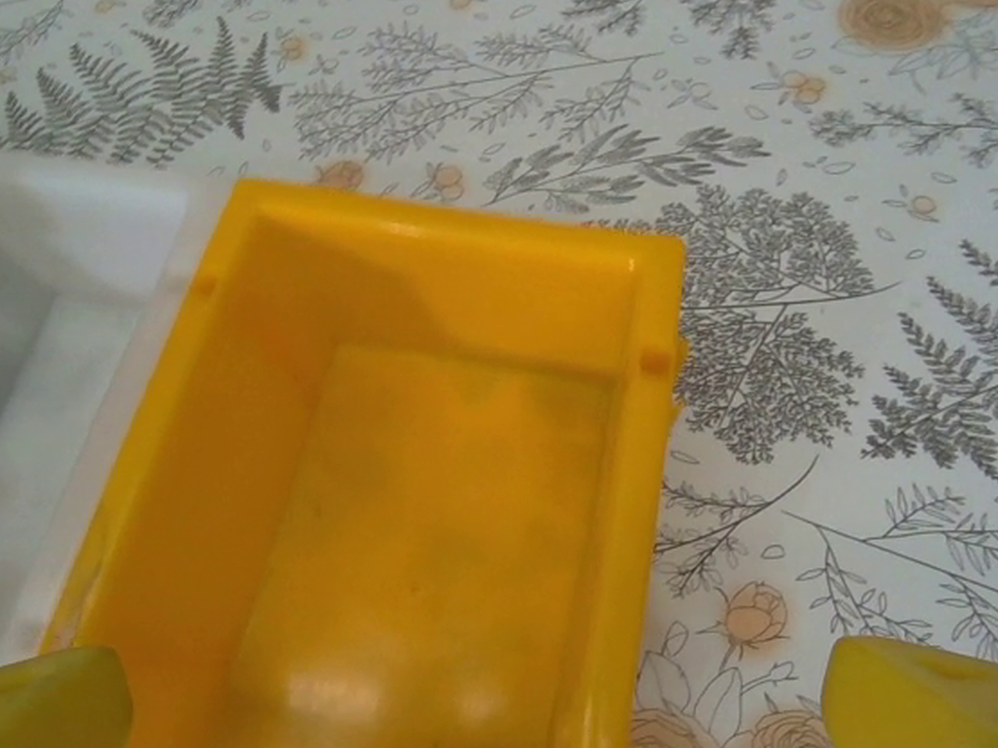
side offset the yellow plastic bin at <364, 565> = 3.3 cm to the left
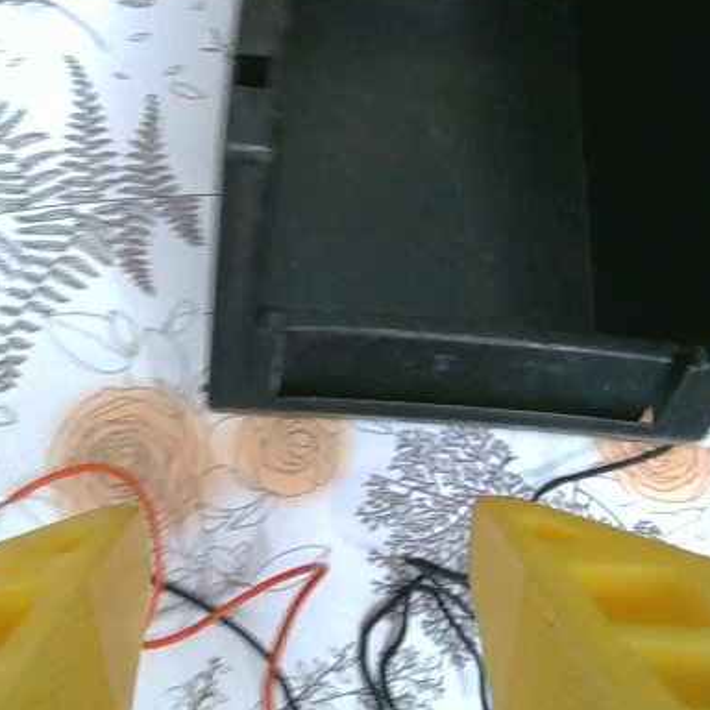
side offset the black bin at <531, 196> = 7.0 cm to the right
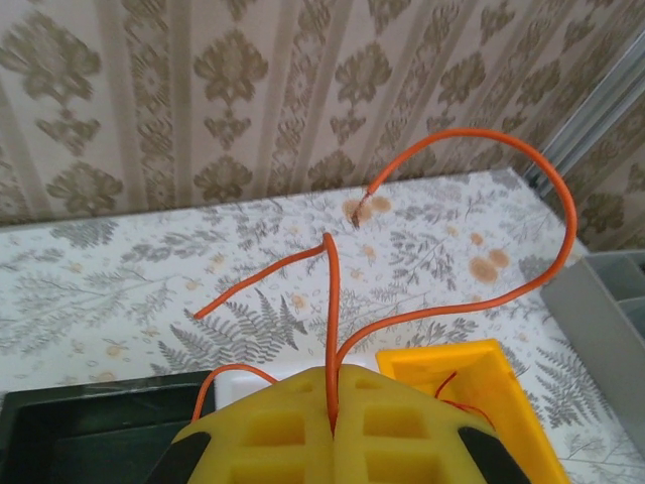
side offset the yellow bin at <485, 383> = 13.8 cm to the right
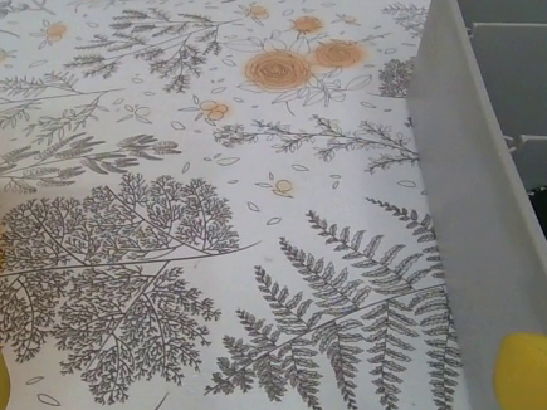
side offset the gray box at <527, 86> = 11.6 cm to the right
